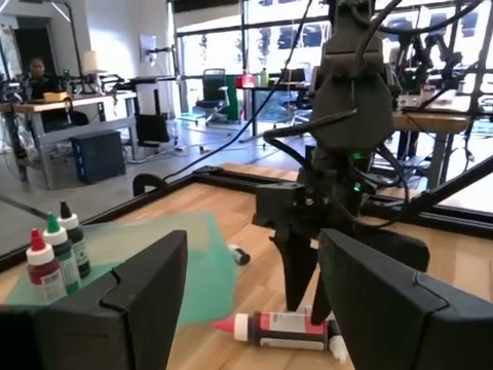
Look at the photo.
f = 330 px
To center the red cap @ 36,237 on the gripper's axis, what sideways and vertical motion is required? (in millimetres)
In gripper coordinates, pointing the fingers straight at the red cap @ 36,237 calls for a shift of 228 millimetres left and 128 millimetres down.
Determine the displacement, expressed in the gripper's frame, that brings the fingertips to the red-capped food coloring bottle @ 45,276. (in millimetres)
Shift 219 millimetres left, 173 millimetres down and 229 millimetres forward.
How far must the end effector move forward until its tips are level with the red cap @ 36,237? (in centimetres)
24.1 centimetres along the approach axis.
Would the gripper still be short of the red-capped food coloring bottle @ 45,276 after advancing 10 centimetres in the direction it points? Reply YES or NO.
YES
